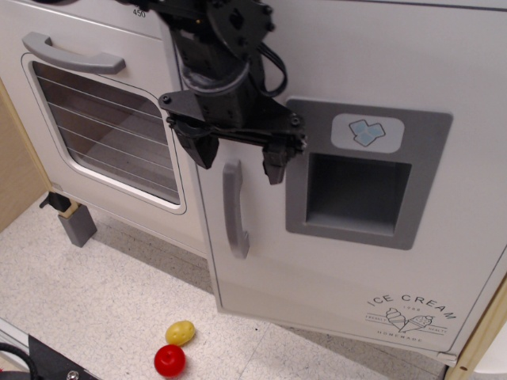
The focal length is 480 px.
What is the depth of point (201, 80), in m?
0.274
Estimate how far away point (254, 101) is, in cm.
31.9
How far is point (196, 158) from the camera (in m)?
0.365
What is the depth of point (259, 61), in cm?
30.9
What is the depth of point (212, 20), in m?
0.225
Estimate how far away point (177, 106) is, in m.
0.327
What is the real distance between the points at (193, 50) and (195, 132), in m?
0.090
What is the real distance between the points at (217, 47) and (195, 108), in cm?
8.0
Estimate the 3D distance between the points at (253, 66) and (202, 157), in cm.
8.9
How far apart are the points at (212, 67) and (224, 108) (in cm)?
3.9
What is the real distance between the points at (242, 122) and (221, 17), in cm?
8.9
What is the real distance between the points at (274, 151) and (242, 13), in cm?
10.0
